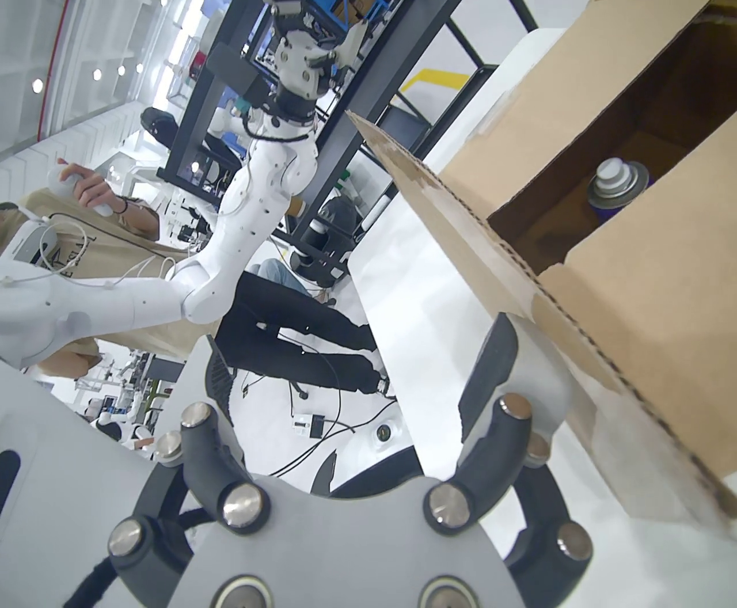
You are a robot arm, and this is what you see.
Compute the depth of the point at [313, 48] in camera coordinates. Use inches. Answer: 12.5 in
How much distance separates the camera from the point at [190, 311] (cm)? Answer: 50.9 cm
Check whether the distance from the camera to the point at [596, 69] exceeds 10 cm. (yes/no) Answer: Yes
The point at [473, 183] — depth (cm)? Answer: 24.7 cm
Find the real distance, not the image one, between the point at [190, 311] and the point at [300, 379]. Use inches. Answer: 25.9 in
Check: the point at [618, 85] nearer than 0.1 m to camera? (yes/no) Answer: No
